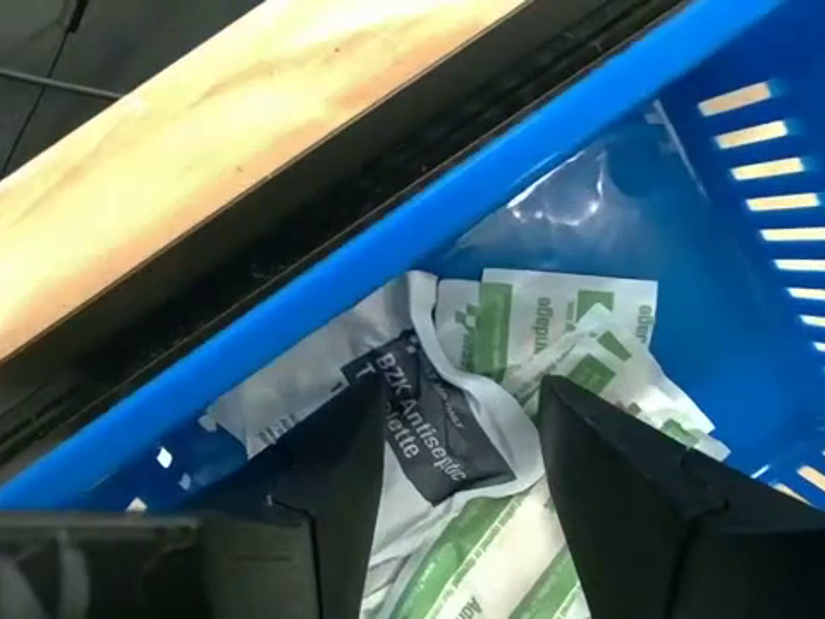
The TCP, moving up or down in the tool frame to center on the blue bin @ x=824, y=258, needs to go 1 inch up.
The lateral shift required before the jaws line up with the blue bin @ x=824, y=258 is 3 inches to the right.
